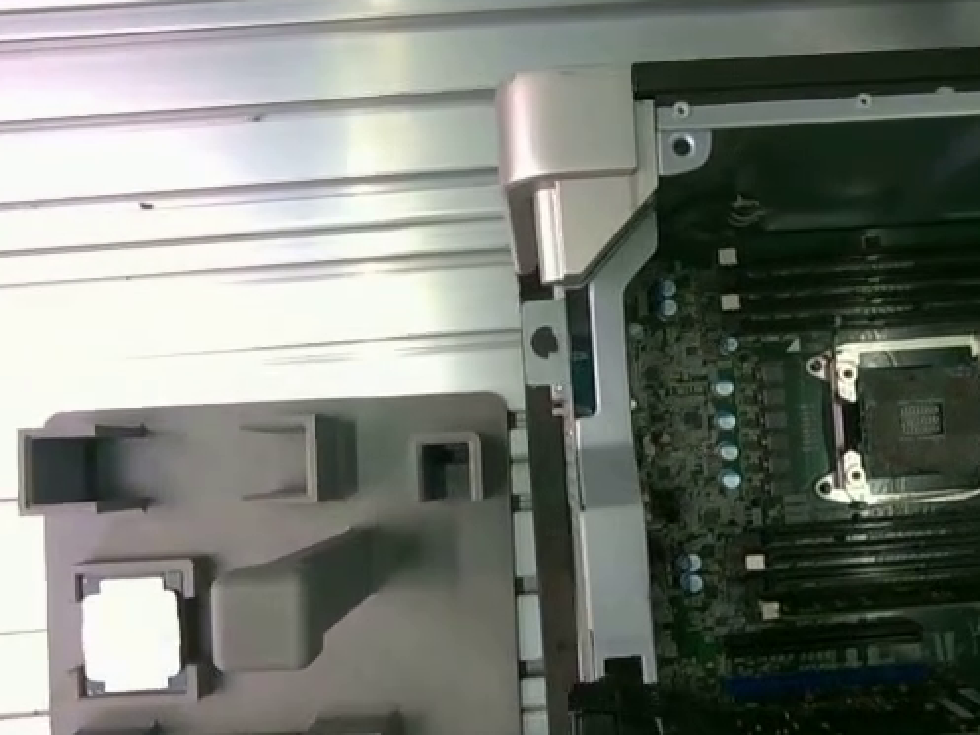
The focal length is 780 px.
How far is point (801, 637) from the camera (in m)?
0.354
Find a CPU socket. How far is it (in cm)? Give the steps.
Location: (915, 412)
Edges: (908, 340), (918, 502)
Apparent size = sqrt((918 - 908)**2 + (502 - 340)**2) = 162 px
True size ~ 7.5 cm
Distance from the camera = focal length * true size / apparent size = 780 * 7.5 / 162 = 36.1 cm
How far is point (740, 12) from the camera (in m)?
0.385
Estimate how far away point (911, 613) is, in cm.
35.8
